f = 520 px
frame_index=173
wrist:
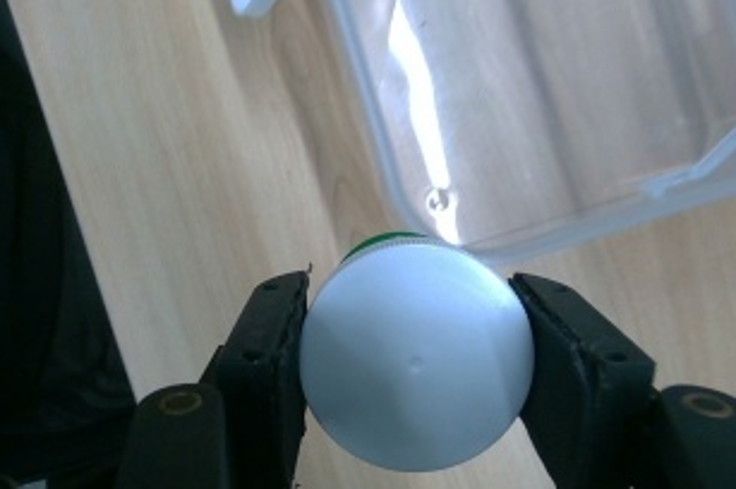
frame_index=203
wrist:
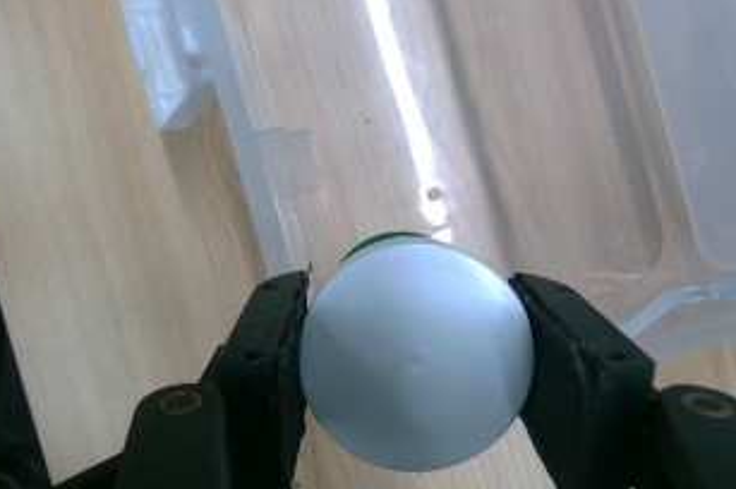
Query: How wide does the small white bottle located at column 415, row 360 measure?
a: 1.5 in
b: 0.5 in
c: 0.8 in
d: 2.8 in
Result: a
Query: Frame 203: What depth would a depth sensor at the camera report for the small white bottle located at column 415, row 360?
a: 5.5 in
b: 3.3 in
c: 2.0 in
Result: b
